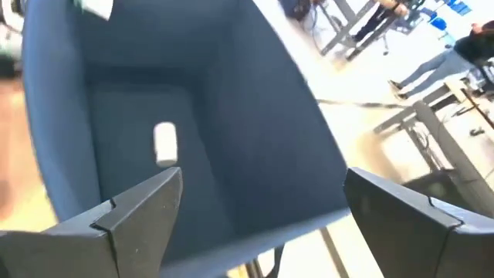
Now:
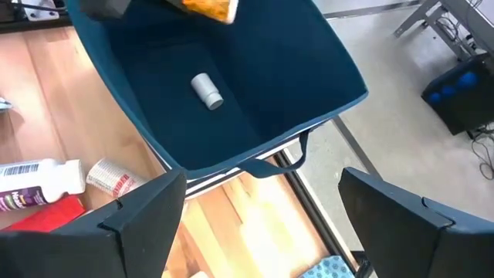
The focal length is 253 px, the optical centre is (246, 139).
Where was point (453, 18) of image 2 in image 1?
[425, 129]
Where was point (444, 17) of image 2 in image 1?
[418, 126]
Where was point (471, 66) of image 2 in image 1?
[440, 178]
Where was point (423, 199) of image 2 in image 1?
on the gripper
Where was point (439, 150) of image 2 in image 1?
hidden
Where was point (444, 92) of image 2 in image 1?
hidden
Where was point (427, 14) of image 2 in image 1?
[404, 120]
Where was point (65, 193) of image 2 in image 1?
out of view
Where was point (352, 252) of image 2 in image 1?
out of view
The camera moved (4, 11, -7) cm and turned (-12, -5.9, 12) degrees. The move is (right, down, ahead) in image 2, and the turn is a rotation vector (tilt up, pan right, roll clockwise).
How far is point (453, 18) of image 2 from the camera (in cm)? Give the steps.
Same point in image 1: (425, 129)
Lens distortion: small
Corrected for the turn = (425, 129) rotated by (12, 5.9, -12) degrees = (465, 26)
Shift in x = 465 - 453 = 12 px
Pixels from centre = 465 - 246 = 219 px
Depth = (focal length * move right - pixels from centre * move ahead) / shift = (253 * 4 - 219 * (-7)) / 12 = (1012 - (-1533)) / 12 = 2545 / 12 = 212.1 cm
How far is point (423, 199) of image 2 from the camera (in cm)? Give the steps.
Same point in image 1: it moves with the camera, so can't triangulate
Estimated depth ≈ 7.5 cm
